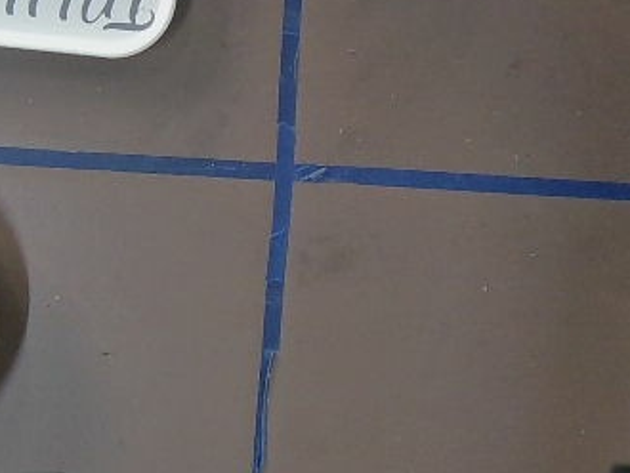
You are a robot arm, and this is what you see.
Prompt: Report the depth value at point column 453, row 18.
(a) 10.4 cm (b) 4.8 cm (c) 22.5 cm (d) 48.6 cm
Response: (d)

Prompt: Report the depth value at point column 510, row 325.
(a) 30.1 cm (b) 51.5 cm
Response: (b)

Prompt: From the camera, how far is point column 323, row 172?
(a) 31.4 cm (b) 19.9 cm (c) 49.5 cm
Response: (c)

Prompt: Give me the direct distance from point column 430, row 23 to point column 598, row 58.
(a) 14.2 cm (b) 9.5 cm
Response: (b)

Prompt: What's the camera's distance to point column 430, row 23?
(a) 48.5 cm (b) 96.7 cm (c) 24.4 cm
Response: (a)

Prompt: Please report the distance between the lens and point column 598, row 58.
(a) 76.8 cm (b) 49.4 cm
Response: (b)

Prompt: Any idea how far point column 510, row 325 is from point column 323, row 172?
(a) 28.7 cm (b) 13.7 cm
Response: (b)

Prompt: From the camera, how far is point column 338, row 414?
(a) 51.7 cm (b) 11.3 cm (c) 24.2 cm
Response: (a)

